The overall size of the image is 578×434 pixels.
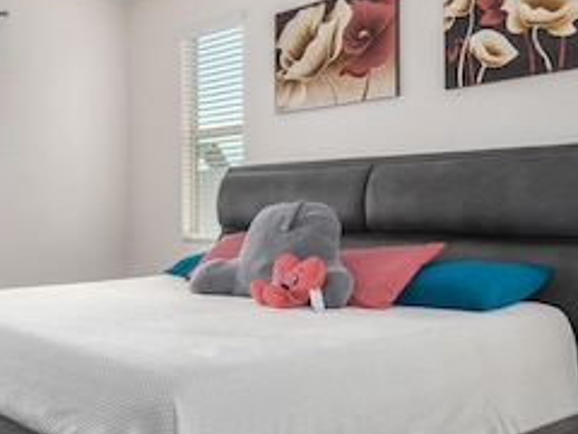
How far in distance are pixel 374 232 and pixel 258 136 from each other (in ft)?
3.54

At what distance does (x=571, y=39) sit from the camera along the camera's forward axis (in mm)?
3253

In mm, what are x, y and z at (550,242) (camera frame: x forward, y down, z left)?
(3101, 93, -919)

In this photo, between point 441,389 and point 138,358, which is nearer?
point 138,358

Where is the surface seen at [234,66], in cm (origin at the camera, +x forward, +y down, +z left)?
(448, -90, 35)

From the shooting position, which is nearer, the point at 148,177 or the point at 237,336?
the point at 237,336

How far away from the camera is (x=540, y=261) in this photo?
304 centimetres

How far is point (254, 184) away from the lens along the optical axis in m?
4.01

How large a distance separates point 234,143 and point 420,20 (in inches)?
51.3

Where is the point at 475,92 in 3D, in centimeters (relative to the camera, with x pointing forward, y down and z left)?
(353, -54, -76)

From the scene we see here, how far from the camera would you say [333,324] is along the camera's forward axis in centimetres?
233

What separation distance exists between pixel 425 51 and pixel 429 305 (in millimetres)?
1385

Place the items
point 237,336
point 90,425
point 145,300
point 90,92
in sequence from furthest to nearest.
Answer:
1. point 90,92
2. point 145,300
3. point 237,336
4. point 90,425

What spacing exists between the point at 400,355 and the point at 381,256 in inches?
37.4

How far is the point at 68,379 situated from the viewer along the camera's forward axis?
175cm

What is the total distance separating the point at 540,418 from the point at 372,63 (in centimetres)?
187

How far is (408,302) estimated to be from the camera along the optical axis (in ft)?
9.43

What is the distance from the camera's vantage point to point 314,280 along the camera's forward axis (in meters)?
2.73

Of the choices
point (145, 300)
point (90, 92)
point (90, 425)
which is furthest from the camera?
point (90, 92)

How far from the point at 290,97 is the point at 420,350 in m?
2.25

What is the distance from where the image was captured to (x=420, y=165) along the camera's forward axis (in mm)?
3441

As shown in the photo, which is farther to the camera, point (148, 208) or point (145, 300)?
point (148, 208)

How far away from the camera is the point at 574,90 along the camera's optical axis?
3.27 meters
